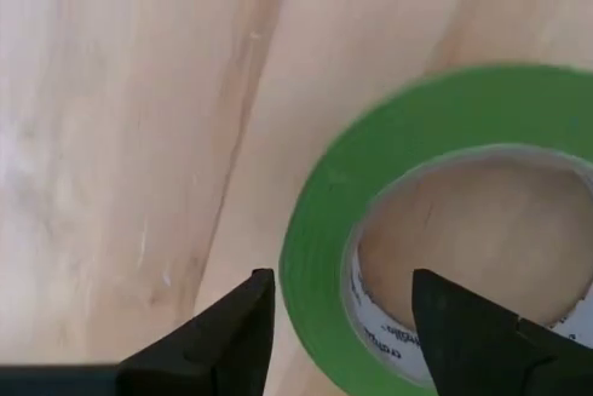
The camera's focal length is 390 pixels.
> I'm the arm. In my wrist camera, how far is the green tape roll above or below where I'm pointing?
up: 47 mm
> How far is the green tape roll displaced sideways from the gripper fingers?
right: 57 mm
